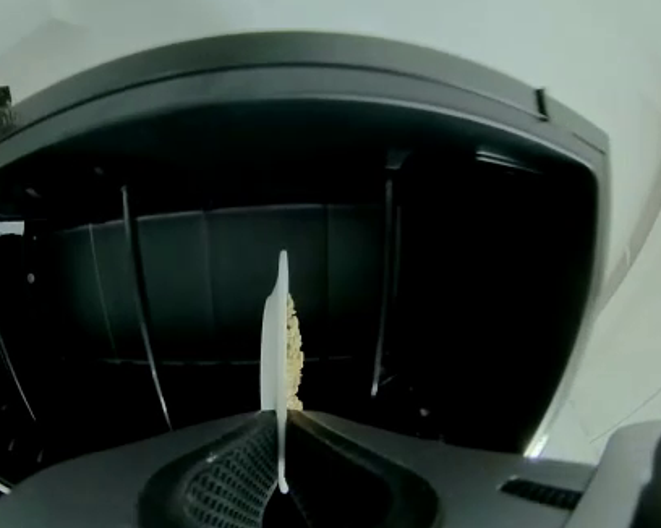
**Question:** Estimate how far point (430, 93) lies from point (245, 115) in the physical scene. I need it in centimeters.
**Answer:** It comes to 8.4 cm.

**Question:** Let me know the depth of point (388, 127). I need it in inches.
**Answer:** I'd estimate 4.7 in.

